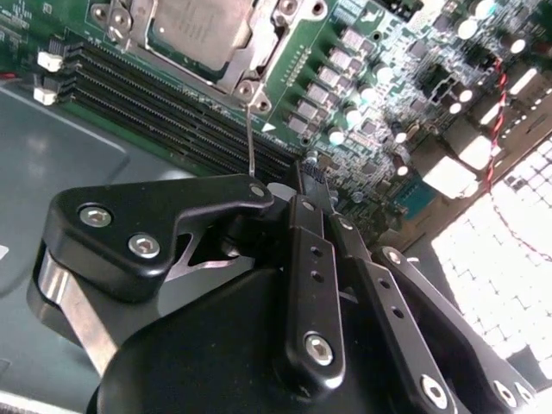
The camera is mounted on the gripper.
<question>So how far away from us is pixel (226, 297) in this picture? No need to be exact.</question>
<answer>Approximately 0.07 m</answer>
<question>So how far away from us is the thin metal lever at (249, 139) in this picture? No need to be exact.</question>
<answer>Approximately 0.20 m</answer>
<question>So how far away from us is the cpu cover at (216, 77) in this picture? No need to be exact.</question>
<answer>Approximately 0.18 m</answer>
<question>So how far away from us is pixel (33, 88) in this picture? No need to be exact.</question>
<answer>Approximately 0.18 m</answer>
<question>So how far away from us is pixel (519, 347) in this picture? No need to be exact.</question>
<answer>Approximately 0.13 m</answer>
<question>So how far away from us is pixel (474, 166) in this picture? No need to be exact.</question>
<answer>Approximately 0.17 m</answer>
